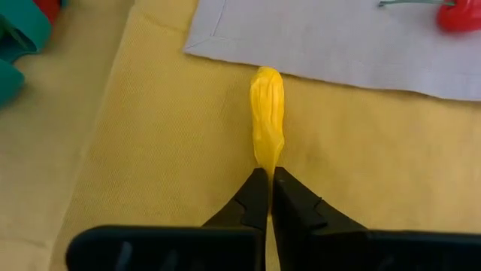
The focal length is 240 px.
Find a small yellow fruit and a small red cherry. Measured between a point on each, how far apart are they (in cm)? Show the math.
Small yellow fruit: at (267, 113), depth ~ 10.6 cm
Small red cherry: at (458, 17), depth ~ 12.4 cm
Offset in the image plane ~ 11.2 cm
Depth offset = 12.4 - 10.6 = 1.8 cm
Distance = sqrt(offset in the image plane**2 + depth offset**2) = sqrt(11.2**2 + 1.8**2) = 11.3 cm
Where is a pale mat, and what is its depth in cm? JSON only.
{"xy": [339, 38], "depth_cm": 12.9}
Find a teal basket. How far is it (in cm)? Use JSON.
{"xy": [18, 45], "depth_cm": 11.7}
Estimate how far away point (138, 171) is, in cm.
10.7
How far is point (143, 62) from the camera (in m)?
0.120
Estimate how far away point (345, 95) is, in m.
0.121
